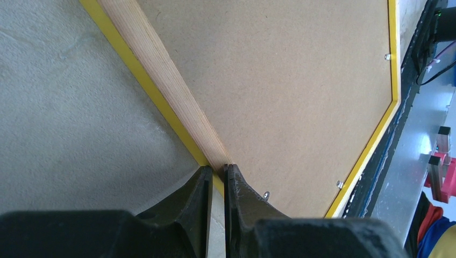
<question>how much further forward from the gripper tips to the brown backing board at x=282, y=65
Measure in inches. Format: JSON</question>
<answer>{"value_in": 3.2}</answer>
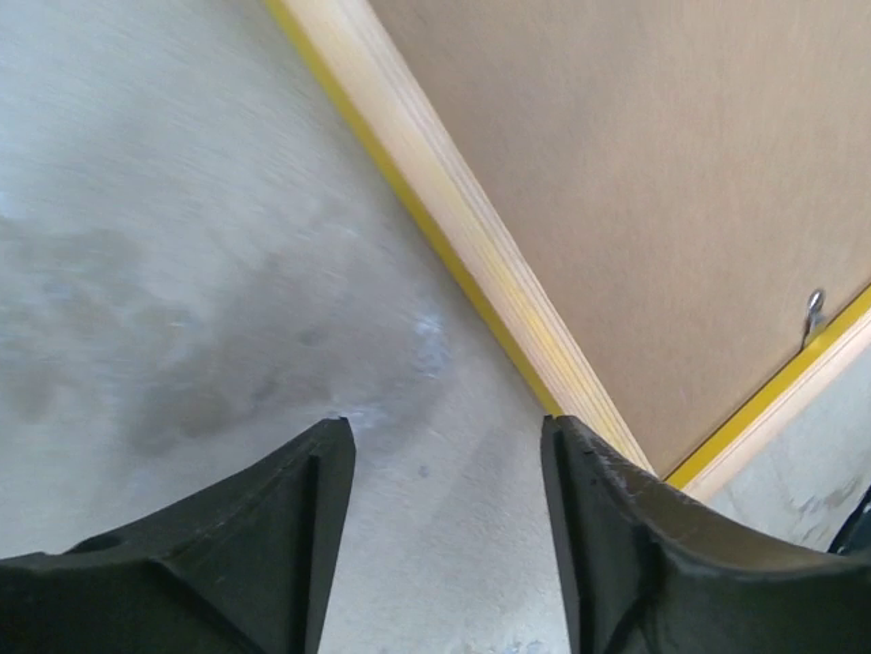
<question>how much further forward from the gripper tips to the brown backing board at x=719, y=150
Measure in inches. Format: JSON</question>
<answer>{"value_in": 3.5}</answer>
